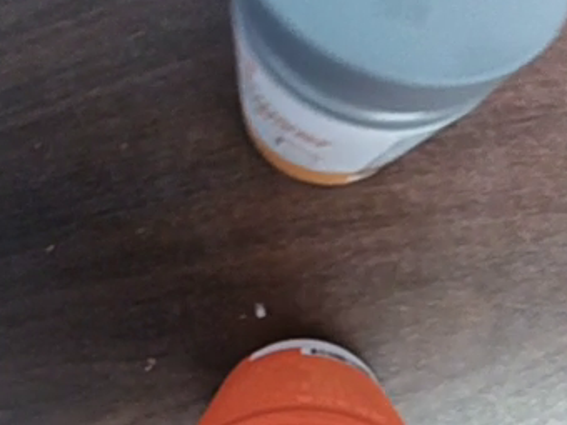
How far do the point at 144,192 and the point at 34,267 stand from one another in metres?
0.045

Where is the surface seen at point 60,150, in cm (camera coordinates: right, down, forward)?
(-7.3, -2.1, 17.5)

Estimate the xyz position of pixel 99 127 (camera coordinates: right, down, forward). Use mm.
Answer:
(-60, -28, 176)

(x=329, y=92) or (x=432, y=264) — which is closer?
(x=329, y=92)

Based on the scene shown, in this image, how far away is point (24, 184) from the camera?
0.570ft

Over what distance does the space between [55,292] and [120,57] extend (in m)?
0.080

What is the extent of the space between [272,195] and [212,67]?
4.7 centimetres

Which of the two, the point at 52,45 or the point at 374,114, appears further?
the point at 52,45

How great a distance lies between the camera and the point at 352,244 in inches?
6.91

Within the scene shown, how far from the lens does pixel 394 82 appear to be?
70 mm

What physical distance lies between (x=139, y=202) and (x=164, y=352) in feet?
0.158

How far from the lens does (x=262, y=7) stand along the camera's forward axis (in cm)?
7.0

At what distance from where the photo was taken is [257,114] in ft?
0.419

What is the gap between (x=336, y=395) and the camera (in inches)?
3.76

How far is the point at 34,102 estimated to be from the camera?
0.176m

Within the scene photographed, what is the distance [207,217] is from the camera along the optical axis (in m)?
0.175

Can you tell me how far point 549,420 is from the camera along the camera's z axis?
0.173m

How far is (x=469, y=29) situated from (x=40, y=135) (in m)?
0.149

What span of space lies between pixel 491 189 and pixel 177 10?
121 millimetres

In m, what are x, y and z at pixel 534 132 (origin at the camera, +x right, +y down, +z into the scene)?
(0.087, -0.029, 0.181)
